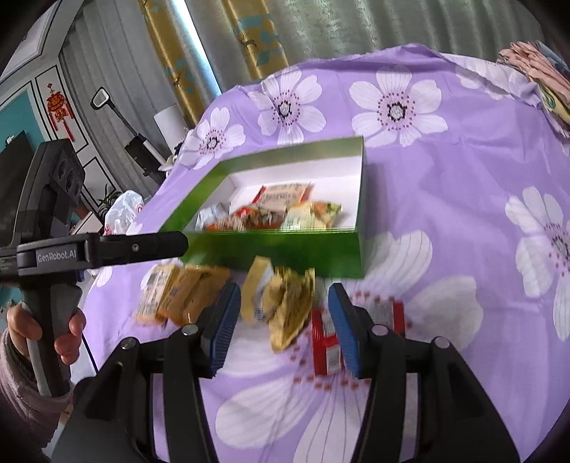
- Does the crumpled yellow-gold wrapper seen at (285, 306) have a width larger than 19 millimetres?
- yes
